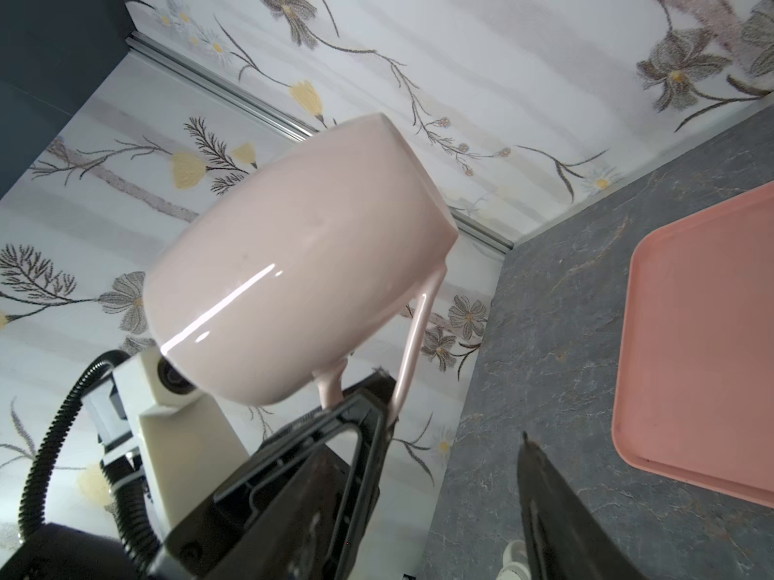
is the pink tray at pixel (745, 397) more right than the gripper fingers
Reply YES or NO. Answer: YES
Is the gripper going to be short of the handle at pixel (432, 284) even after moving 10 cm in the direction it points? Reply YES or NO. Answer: NO
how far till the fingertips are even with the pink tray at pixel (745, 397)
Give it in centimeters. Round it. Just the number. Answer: 14
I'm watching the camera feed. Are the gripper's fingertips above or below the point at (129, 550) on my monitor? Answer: above
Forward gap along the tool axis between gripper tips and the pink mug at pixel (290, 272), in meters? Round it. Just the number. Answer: 0.03
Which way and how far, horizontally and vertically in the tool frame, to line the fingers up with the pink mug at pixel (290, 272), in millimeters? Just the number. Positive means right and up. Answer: [-41, 42]
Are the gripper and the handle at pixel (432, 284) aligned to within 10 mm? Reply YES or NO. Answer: NO
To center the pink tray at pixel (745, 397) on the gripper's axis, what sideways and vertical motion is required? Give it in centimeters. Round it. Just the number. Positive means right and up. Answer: [27, -12]
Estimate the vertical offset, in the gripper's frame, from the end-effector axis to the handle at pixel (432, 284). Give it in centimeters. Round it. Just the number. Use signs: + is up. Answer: 3
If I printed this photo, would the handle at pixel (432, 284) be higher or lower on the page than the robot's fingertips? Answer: higher
